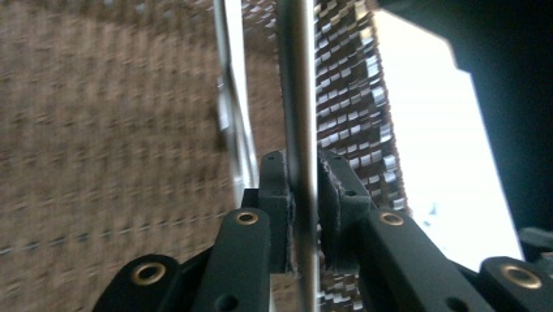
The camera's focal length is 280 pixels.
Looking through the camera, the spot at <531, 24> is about 118.4 centimeters away.
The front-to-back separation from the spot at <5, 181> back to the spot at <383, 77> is 4.4 centimeters.
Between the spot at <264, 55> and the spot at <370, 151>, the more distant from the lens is the spot at <264, 55>.
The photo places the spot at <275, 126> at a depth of 29.0 centimeters.
